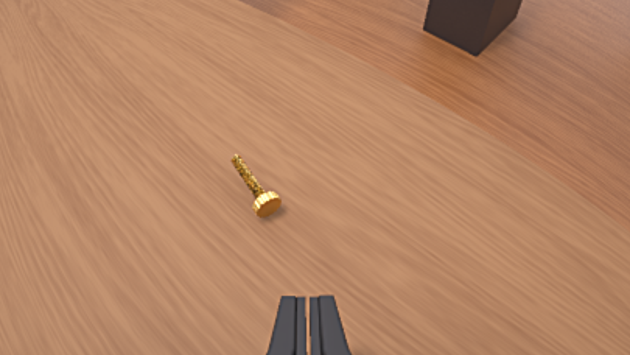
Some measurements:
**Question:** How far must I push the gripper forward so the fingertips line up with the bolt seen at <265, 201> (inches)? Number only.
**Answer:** 2.5

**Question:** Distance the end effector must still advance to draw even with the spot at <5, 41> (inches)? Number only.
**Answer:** 8.6

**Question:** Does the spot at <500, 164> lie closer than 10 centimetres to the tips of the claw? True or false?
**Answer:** False

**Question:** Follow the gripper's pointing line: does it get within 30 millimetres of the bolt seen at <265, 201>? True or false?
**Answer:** True

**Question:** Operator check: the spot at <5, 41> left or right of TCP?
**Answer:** left

